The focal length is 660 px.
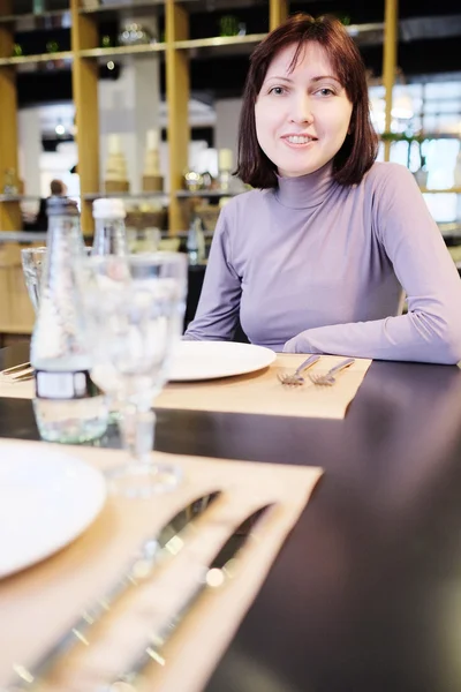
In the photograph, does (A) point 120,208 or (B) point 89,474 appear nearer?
(B) point 89,474

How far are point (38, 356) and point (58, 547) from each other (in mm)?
309

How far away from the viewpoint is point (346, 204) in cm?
143

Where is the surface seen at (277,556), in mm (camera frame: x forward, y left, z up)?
(415, -29, -132)

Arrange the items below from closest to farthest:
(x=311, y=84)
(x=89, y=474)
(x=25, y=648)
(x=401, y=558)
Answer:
(x=25, y=648), (x=401, y=558), (x=89, y=474), (x=311, y=84)

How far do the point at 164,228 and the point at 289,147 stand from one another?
9.77 feet

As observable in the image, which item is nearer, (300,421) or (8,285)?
(300,421)

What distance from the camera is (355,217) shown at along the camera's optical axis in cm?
142

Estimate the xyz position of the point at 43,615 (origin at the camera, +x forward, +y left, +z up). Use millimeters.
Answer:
(350, 99, -142)

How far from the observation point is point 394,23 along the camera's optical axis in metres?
3.64

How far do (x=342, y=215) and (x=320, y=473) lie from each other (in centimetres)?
97

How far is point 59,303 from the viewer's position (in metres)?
0.68

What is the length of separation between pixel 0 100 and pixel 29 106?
43 cm

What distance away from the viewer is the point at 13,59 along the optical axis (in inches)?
177

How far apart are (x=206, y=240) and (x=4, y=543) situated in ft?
11.8

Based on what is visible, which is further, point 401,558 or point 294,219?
point 294,219

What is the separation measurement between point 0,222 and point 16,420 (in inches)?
169

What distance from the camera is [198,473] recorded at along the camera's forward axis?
0.56m

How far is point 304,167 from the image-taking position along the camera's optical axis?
1.44 metres

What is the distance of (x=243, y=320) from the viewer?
4.85ft

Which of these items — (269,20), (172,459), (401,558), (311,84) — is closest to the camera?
(401,558)

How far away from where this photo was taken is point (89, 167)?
4.43 meters

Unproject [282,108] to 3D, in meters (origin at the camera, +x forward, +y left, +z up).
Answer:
(1.44, -0.11, 0.52)
